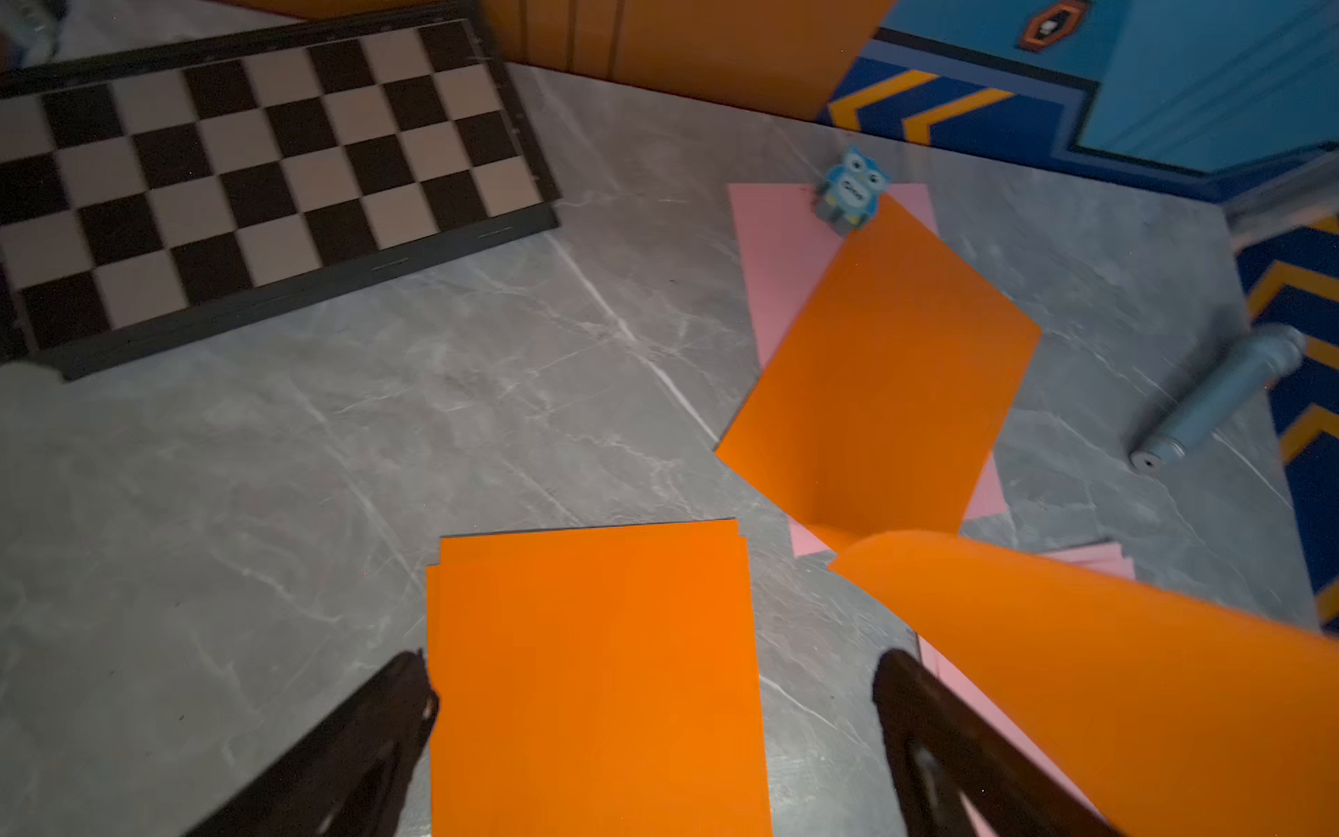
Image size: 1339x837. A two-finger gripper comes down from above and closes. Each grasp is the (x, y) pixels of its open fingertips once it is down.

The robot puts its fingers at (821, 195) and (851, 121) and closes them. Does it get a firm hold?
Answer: No

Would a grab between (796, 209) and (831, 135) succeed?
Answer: No

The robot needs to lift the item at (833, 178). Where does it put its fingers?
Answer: [[816, 169], [877, 224]]

